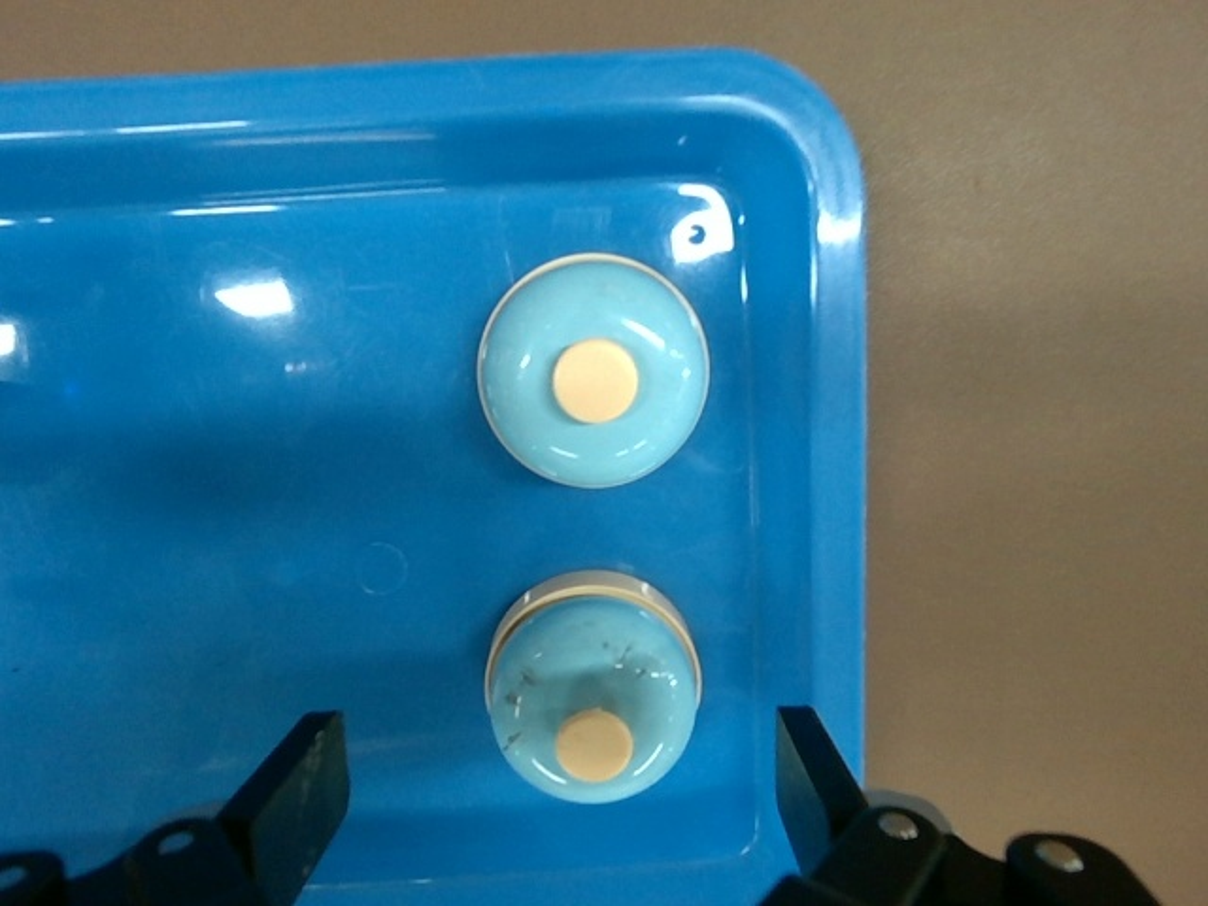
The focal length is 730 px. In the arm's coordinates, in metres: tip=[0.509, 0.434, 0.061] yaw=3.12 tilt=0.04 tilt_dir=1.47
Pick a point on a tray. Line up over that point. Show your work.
Tray: at (270, 518)
Where the gripper would land: (565, 671)
Gap right in the picture ≈ -0.090 m
Gap up in the picture ≈ 0.033 m
Picture right, in the arm's axes = (cos(yaw), sin(yaw)) = (cos(3.12), sin(3.12)) = (-1.000, 0.022)
Picture up, in the arm's axes = (-sin(yaw), cos(yaw)) = (-0.022, -1.000)
Move = gap right * picture right + gap up * picture up = -0.090 * (-1.000, 0.022) + 0.033 * (-0.022, -1.000) = (0.089, -0.035) m
Goal = tip + move = (0.509, 0.434) + (0.089, -0.035) = (0.598, 0.399) m
Length of the move = sqrt(0.089^2 + (-0.035)^2) = 0.096 m
Lined up to begin with (within 0.02 m)? 0.096 >= 0.02, so no
